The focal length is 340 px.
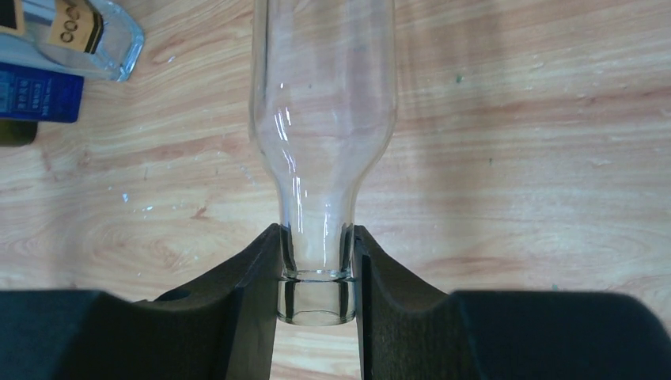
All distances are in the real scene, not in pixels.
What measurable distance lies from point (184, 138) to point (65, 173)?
0.729 ft

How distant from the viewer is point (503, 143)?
20.2 cm

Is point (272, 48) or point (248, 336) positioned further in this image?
point (272, 48)

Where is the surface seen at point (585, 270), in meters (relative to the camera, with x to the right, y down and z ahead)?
(0.143, 0.046, 0.189)

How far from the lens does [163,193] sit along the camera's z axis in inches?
13.50

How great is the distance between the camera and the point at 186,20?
0.308m

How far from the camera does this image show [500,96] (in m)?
0.201

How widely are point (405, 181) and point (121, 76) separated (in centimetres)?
30.9

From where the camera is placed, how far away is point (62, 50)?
0.287 metres

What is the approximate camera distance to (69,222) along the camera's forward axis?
430 mm

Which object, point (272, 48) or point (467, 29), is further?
point (467, 29)

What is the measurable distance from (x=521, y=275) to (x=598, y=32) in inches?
5.49

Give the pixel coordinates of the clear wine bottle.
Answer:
(324,95)

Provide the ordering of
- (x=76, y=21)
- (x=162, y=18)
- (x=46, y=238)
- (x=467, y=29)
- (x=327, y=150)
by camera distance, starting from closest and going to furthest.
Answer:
(x=327, y=150)
(x=467, y=29)
(x=76, y=21)
(x=162, y=18)
(x=46, y=238)

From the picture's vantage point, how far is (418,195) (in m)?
0.228

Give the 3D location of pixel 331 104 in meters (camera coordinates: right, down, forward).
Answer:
(0.000, -0.031, 0.125)

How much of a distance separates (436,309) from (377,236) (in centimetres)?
20.4

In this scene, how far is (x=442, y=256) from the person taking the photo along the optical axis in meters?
0.224
